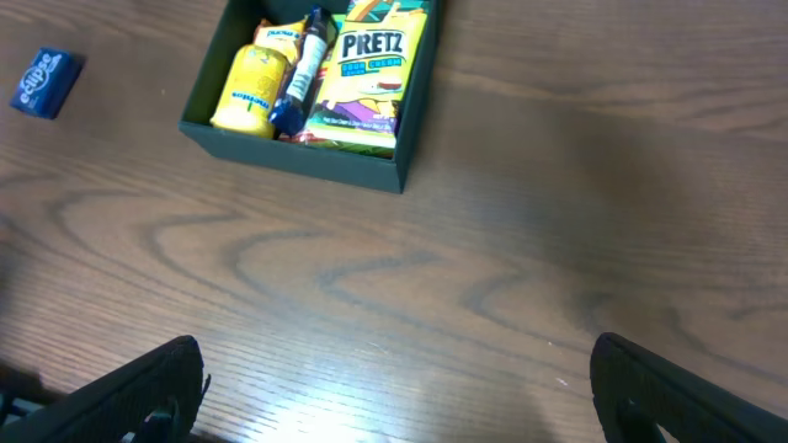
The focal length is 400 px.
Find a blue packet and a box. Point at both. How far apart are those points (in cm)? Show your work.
Blue packet: pixel (56, 67), depth ≈ 43.8 cm
Box: pixel (365, 171), depth ≈ 35.3 cm
Gap across the image ≈ 37.0 cm
Depth gap = 43.8 − 35.3 = 8.5 cm
Straight-line distance = √(gap across the image² + depth gap²) = √(37.0² + 8.5²) = 38.0 cm
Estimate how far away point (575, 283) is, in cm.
36.1
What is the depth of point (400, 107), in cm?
34.1
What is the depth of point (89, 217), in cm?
41.3
